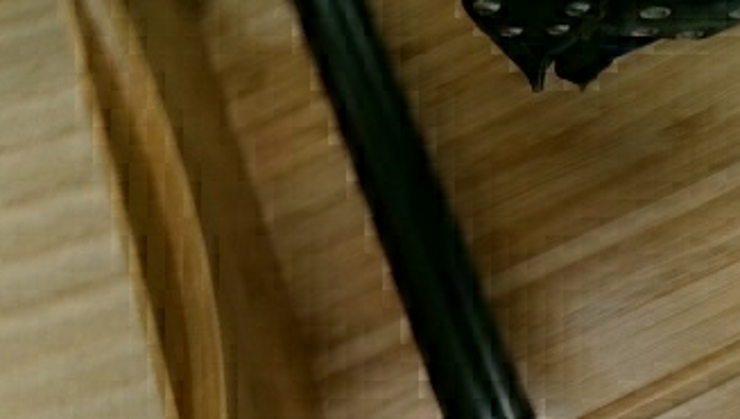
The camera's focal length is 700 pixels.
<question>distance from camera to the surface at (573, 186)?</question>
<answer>Roughly 0.242 meters</answer>
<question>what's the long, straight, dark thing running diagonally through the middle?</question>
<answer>It looks like a glossy black bar or rod, possibly a handle.</answer>
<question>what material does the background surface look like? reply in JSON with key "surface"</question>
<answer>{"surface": "light brown wood grain"}</answer>
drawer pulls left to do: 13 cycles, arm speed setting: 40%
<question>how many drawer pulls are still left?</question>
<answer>There are 13 cycles left to do.</answer>
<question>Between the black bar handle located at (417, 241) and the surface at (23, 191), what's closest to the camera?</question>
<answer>The black bar handle located at (417, 241)</answer>
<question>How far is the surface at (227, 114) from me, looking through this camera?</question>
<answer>Roughly 0.262 meters</answer>
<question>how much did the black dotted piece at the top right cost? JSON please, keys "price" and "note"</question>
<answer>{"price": null, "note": "can't tell the cost from a photo"}</answer>
